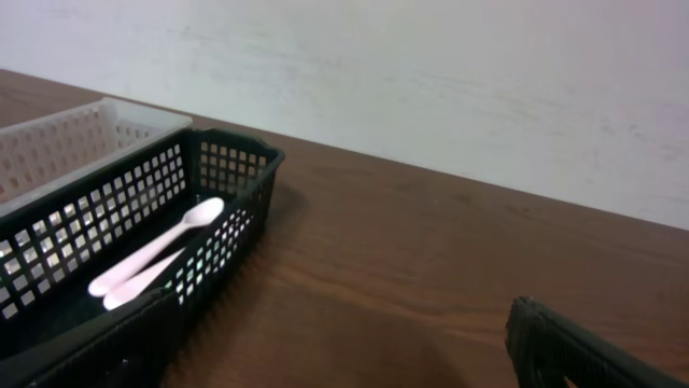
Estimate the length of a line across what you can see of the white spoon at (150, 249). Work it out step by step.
Real span: about 15.3 cm
Edges: (89, 292), (222, 201)
Apparent span = sqrt((222 - 89)^2 + (292 - 201)^2) = 161 px
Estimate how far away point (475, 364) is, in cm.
28.4
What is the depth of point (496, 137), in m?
0.534
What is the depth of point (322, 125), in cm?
59.2
